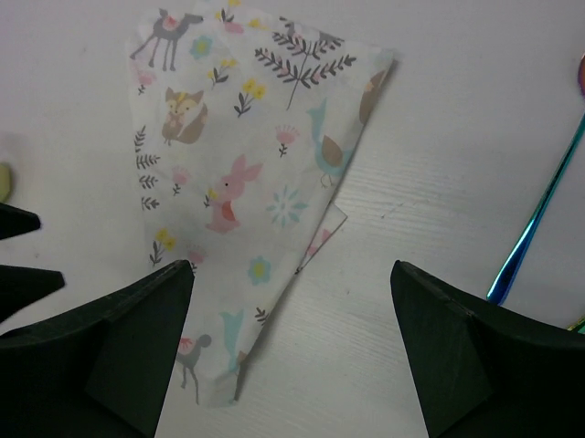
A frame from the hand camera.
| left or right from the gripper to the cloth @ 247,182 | left |
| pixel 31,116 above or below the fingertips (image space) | above |
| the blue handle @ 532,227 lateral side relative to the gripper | right |
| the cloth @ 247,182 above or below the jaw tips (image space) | above |
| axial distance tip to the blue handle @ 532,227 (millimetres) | 78 |
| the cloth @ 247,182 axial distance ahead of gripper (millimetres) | 167 |
